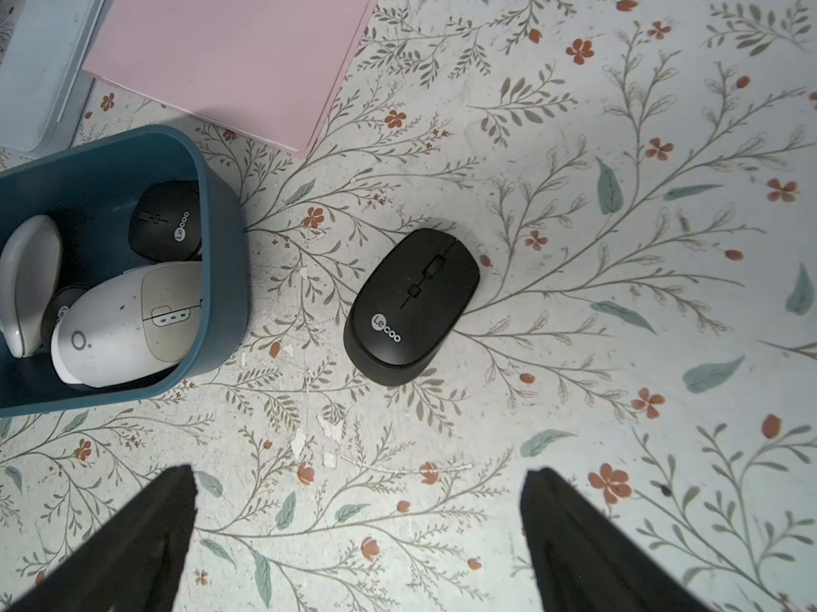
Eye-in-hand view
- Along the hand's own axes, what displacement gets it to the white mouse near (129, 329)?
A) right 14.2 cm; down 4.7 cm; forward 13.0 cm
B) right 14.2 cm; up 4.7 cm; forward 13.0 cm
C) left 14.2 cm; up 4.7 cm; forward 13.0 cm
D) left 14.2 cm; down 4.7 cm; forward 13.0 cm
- D) left 14.2 cm; down 4.7 cm; forward 13.0 cm
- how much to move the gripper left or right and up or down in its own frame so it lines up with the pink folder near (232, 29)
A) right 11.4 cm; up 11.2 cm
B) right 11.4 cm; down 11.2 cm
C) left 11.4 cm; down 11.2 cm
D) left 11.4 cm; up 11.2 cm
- D) left 11.4 cm; up 11.2 cm
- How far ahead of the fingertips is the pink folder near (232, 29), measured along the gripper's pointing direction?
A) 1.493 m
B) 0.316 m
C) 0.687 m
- B) 0.316 m
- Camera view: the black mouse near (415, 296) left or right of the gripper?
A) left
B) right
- B) right
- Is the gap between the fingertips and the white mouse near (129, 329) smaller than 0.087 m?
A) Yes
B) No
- B) No
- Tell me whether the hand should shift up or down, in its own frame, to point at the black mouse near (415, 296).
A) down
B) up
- A) down
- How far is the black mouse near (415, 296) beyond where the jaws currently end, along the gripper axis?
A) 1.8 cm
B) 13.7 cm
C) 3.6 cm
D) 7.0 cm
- B) 13.7 cm
